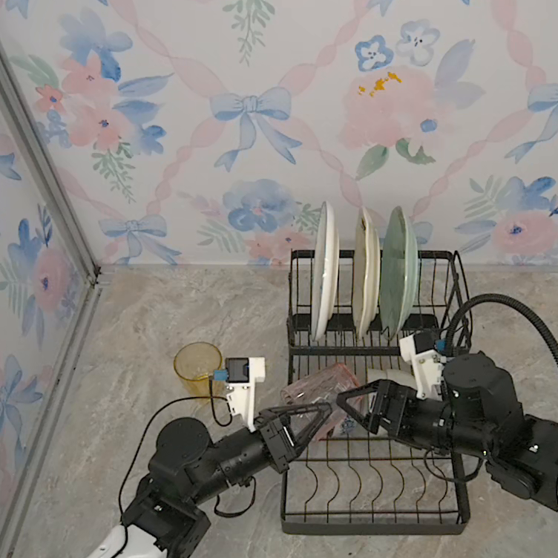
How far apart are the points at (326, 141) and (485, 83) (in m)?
0.294
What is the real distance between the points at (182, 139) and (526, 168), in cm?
65.8
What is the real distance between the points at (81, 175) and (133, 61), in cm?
26.3
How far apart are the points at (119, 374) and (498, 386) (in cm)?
74.2
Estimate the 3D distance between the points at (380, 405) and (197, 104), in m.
0.647
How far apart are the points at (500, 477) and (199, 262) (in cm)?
87.1
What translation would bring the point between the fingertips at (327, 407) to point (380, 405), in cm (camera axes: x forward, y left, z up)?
-6.2, -6.2, 1.2
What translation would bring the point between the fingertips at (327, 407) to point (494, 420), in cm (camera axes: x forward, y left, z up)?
-13.9, -17.5, 0.7
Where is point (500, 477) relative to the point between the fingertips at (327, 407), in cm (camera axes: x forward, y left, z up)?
-13.9, -18.1, -5.3
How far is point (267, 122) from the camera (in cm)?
100.4
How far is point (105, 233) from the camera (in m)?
1.192
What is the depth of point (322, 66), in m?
0.929
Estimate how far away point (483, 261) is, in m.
1.258
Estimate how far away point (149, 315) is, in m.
1.144
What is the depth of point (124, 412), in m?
1.000
